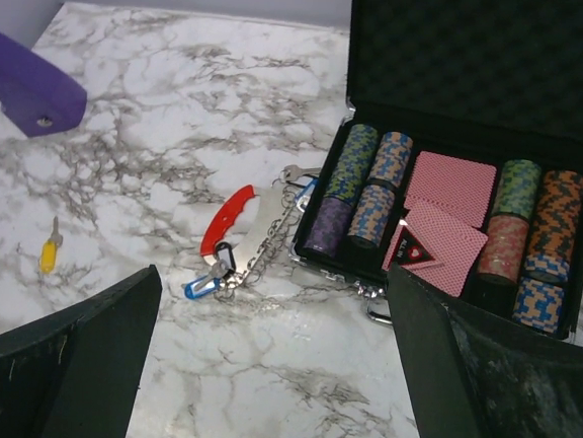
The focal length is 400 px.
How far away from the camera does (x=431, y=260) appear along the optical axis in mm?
438

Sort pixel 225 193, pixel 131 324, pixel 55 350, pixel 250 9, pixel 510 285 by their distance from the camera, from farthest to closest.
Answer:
1. pixel 250 9
2. pixel 225 193
3. pixel 510 285
4. pixel 131 324
5. pixel 55 350

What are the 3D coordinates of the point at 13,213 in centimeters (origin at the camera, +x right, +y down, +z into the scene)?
(-44.7, -0.9, 63.0)

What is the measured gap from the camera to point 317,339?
0.46 metres

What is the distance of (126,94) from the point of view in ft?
2.23

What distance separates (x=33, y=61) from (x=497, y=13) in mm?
642

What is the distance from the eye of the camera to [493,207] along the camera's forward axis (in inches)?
17.31

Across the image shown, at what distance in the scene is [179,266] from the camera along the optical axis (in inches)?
20.89

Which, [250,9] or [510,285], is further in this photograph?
[250,9]

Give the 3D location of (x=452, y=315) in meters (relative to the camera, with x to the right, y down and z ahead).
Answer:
(0.039, 0.023, 0.095)

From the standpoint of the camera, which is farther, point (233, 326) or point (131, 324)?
point (233, 326)

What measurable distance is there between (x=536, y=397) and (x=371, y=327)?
15.92 inches

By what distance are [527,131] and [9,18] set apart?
931mm

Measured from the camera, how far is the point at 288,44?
0.64 meters

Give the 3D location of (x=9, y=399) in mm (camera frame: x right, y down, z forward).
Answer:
(-49, 32, 68)

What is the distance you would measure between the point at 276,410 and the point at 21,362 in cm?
41.2

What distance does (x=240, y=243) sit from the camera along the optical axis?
1.720 ft

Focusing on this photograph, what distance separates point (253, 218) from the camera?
535mm

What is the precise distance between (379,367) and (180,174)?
1.242 ft

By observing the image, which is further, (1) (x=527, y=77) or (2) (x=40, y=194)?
(2) (x=40, y=194)

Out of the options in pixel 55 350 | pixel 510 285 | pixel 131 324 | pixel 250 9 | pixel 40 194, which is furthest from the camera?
pixel 250 9

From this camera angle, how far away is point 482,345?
78 mm

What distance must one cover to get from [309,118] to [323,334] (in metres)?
0.30
